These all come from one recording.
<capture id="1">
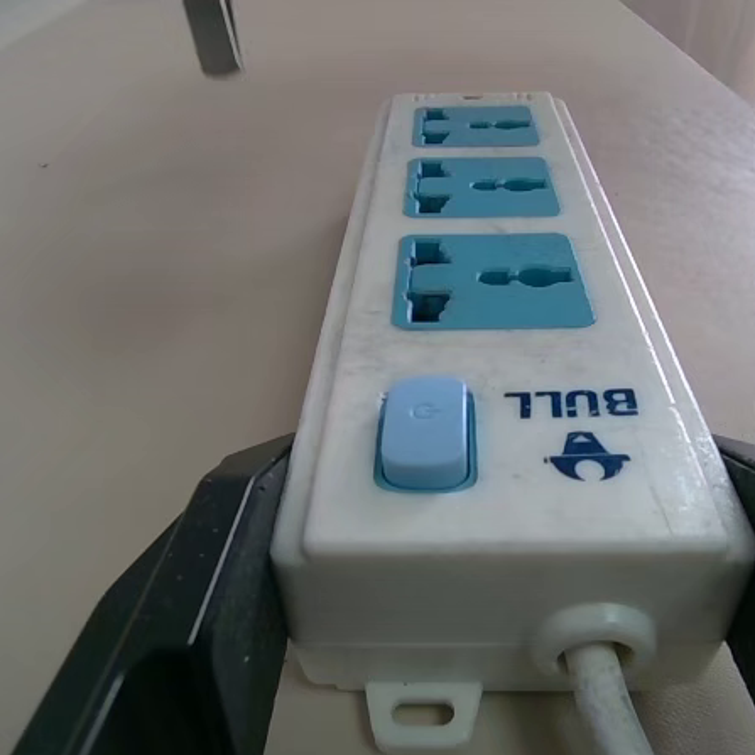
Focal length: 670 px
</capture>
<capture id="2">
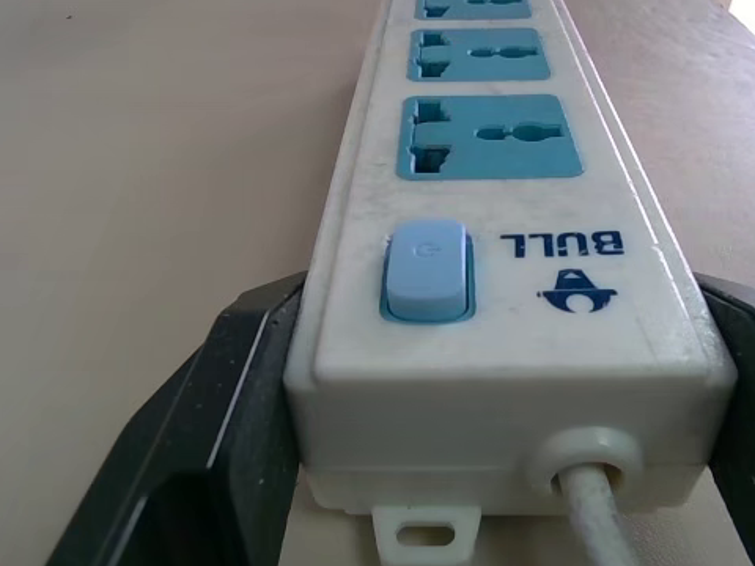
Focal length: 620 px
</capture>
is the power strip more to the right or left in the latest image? right
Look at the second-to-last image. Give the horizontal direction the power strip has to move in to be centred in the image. left
